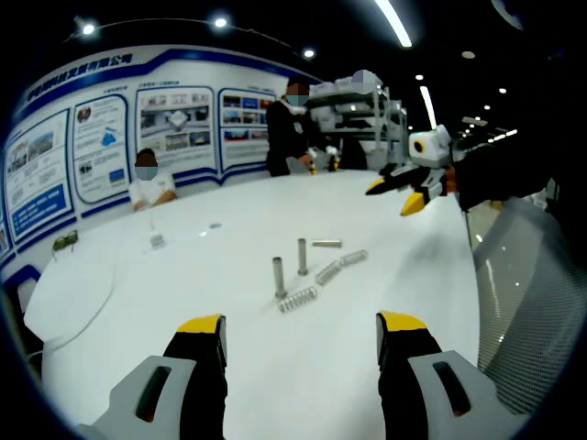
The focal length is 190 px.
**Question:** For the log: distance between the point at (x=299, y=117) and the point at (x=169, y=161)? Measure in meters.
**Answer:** about 1.416 m

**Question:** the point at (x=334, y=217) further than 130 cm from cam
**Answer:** no

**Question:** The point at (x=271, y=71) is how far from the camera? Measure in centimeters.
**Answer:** about 220.6 cm

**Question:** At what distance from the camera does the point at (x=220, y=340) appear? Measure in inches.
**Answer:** about 3.2 in

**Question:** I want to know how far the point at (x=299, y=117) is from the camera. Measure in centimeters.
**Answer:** about 140.5 cm

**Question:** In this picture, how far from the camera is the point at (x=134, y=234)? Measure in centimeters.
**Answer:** about 46.1 cm

